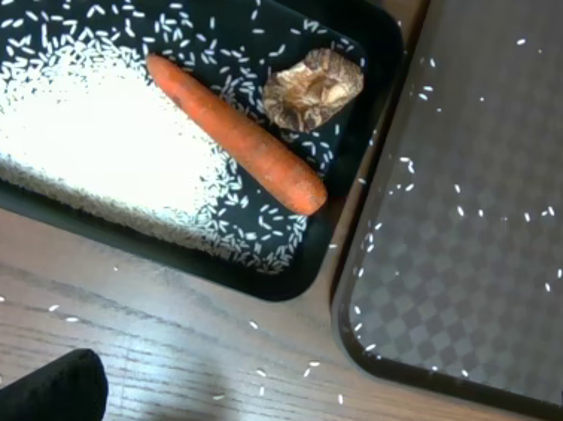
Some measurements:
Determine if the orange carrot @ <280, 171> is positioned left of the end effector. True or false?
true
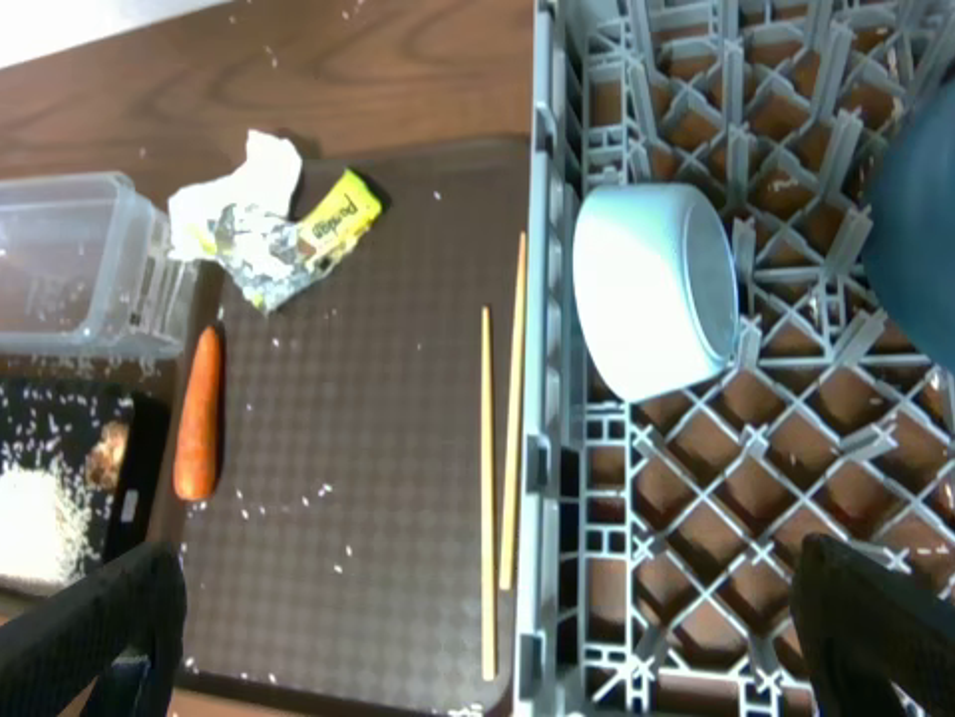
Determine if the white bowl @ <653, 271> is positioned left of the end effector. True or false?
false
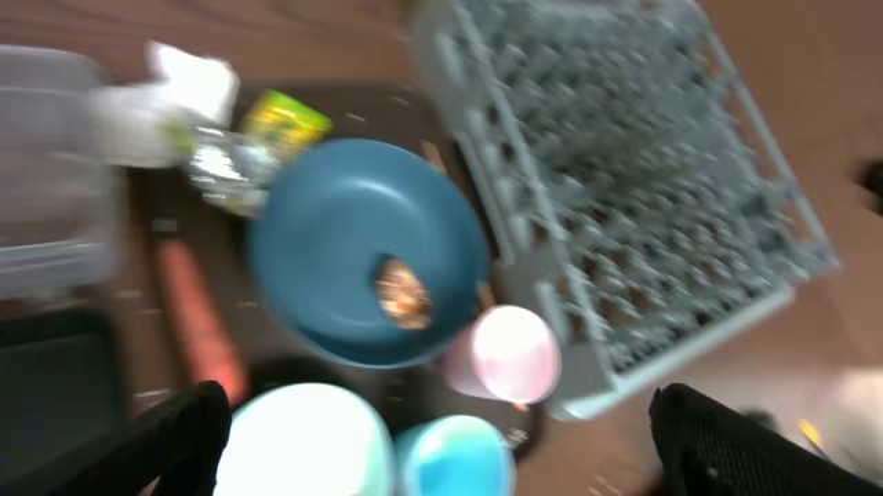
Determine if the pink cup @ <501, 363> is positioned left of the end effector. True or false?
false
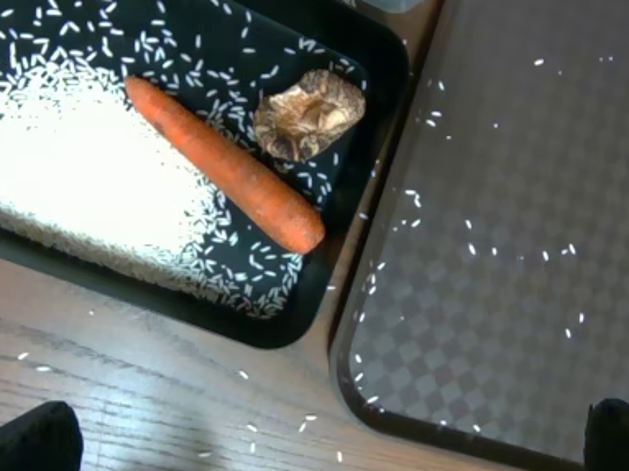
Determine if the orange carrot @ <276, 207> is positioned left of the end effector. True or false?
true
